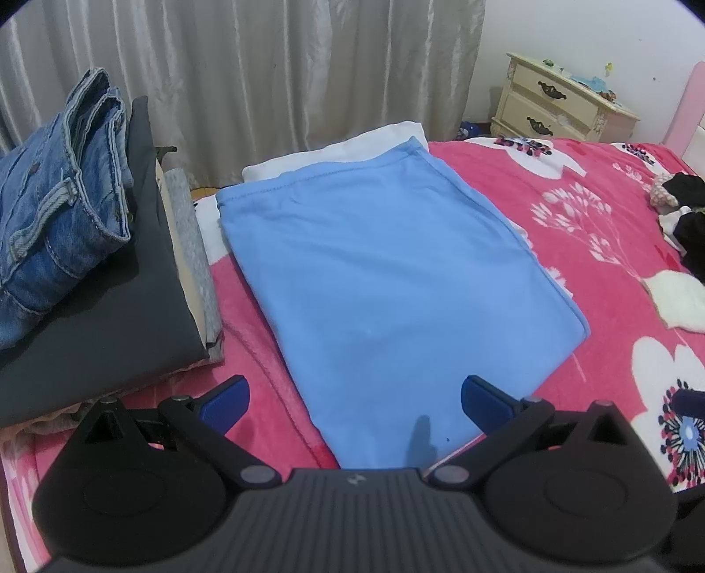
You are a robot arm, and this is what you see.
In the comparison between the spot at (497, 333) and the spot at (547, 275), the closer to the camera is the spot at (497, 333).
The real-world distance between the spot at (497, 333) and the spot at (547, 275) is approximately 3.5 inches.
The additional distance from the camera to the spot at (221, 163), beyond the spot at (617, 213), is 27.7 inches.
The camera's distance to the spot at (210, 346) comes out to 7.4 inches.
Measured from the camera, the spot at (398, 111) is 47.7 inches away.
The spot at (443, 98) appears at a camera distance of 47.1 inches.
